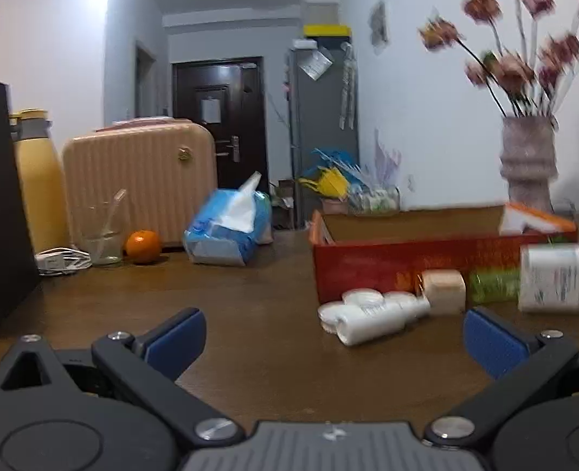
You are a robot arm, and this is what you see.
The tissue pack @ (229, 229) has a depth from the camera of 60.4 cm.
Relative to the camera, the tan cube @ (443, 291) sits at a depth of 39.0 cm.
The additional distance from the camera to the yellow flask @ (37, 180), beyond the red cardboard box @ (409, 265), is 27.8 cm.
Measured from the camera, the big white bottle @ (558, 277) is 33.7 cm away.
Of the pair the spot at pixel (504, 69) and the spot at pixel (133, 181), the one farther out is the spot at pixel (133, 181).
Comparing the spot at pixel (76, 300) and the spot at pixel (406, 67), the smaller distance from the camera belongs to the spot at pixel (76, 300).
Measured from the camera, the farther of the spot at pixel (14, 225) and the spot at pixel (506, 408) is the spot at pixel (14, 225).
